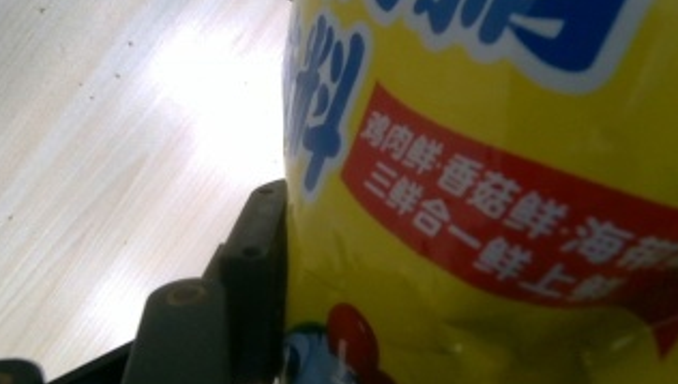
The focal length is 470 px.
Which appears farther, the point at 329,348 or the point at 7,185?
the point at 7,185

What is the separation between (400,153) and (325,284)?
1.01 inches

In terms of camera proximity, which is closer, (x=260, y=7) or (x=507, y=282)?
(x=507, y=282)

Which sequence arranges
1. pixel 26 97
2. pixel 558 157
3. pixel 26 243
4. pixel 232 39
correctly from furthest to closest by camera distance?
pixel 232 39 → pixel 26 243 → pixel 26 97 → pixel 558 157

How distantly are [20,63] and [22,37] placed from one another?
1.0cm

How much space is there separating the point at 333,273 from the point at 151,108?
20.8 centimetres

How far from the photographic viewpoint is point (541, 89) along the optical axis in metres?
0.048

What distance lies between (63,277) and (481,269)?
28.1 cm

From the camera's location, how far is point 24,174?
200 mm

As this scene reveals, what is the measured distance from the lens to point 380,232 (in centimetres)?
6.4

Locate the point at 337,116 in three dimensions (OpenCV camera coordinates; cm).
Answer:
(0.0, -1.1, 6.7)

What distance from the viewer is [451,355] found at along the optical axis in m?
0.062

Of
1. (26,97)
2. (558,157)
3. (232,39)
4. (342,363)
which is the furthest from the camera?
(232,39)

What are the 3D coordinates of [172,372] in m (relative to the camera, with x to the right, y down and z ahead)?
(-0.022, 0.023, 0.061)

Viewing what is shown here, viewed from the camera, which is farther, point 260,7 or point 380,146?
point 260,7

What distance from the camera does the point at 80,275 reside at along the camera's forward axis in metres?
0.284

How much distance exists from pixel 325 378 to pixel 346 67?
0.047 meters

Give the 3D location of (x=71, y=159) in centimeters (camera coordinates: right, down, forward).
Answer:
(-12.5, -1.5, 21.9)

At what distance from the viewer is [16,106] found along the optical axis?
0.578 feet

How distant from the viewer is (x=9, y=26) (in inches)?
6.14

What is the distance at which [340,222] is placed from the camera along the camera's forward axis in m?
0.069

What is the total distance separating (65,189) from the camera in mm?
227
